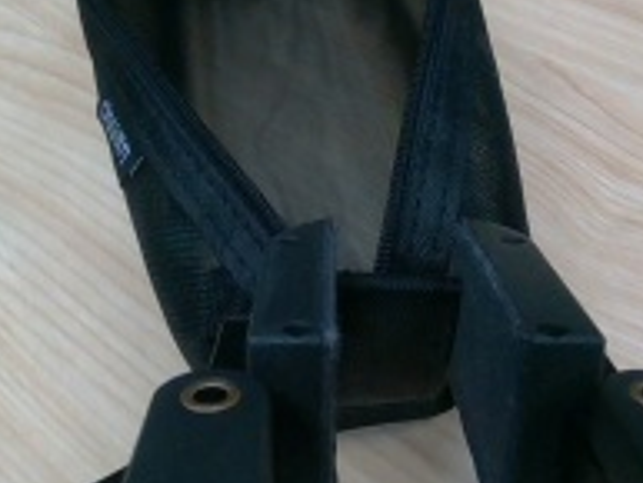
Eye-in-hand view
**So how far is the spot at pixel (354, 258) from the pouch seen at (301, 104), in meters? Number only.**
0.065

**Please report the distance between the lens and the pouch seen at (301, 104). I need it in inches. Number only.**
9.3

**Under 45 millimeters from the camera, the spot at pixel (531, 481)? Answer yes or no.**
no

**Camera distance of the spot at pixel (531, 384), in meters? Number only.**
0.076

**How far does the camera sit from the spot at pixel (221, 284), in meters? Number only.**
0.120

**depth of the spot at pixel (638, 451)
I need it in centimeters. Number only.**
6.5

